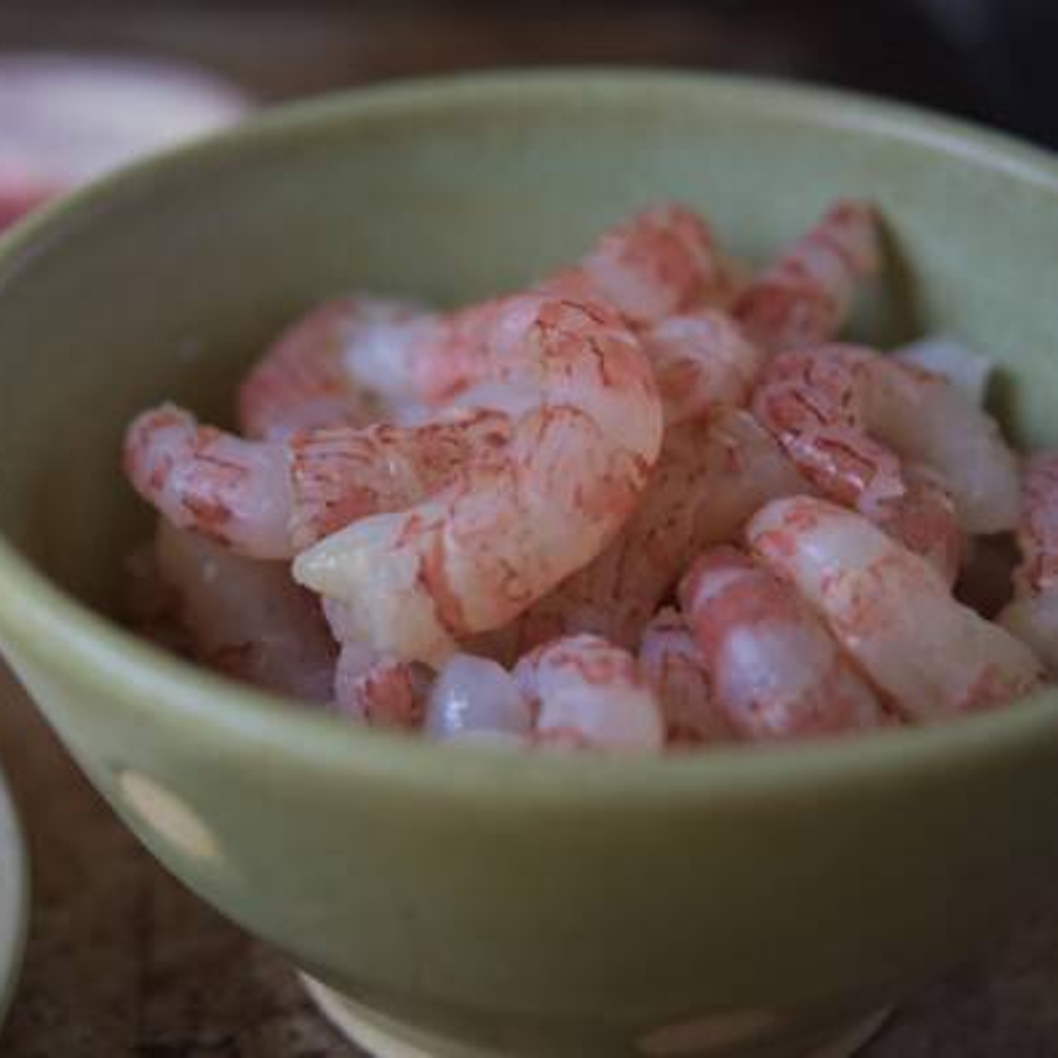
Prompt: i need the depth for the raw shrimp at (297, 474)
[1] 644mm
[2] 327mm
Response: [2]

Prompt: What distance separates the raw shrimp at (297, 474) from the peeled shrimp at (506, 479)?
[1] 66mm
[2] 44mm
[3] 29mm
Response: [3]

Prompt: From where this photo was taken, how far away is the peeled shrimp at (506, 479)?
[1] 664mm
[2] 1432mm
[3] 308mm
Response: [3]

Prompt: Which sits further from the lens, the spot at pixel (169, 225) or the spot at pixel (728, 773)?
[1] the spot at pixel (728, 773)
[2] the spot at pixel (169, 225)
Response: [2]

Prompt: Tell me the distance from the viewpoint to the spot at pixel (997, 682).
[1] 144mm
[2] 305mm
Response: [2]

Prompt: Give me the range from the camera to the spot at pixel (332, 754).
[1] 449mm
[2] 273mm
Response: [2]

